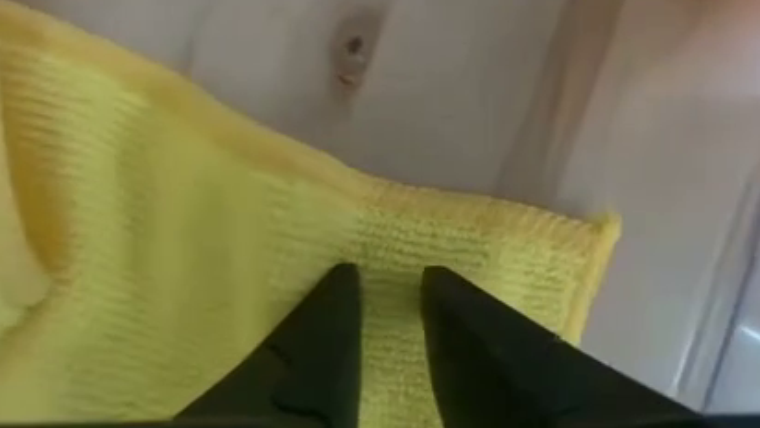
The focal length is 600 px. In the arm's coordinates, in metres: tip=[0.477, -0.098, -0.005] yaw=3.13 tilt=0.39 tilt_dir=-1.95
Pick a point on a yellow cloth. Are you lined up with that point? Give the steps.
Yellow cloth: pixel (192, 216)
Spot straight below the gripper: (405, 292)
Offset right in the image ≈ -0.037 m
Offset up in the image ≈ 0.014 m
Image right, in the arm's axes = (cos(yaw), sin(yaw)) = (cos(3.13), sin(3.13)) = (-1.000, 0.012)
Image up, in the arm's axes = (-sin(yaw), cos(yaw)) = (-0.012, -1.000)
Move = offset right · image right + offset up · image up = -0.037 · (-1.000, 0.012) + 0.014 · (-0.012, -1.000) = (0.037, -0.014) m
Target = tip + move = (0.477, -0.098) + (0.037, -0.014) = (0.514, -0.112) m
Distance to move = √(0.037² + (-0.014)²) = 0.040 m
Lined up (within 0.02 m)? 0.040 ≥ 0.02, so no
